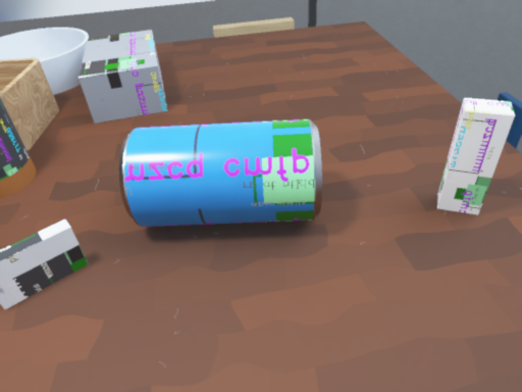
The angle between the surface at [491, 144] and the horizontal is 90°.
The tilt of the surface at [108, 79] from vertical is 1°.
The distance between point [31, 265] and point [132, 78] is 8.6 inches.
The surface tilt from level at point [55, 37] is 87°.
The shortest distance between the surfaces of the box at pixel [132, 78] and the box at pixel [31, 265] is 7.4 inches.
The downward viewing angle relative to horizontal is 39°.
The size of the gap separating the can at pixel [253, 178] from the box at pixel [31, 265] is 1.3 inches.
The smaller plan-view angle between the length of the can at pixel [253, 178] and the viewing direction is 87°.
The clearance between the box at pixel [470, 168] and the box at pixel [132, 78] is 10.7 inches.
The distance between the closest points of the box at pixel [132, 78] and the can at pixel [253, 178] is 5.0 inches.
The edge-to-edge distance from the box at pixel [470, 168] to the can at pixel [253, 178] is 3.3 inches.
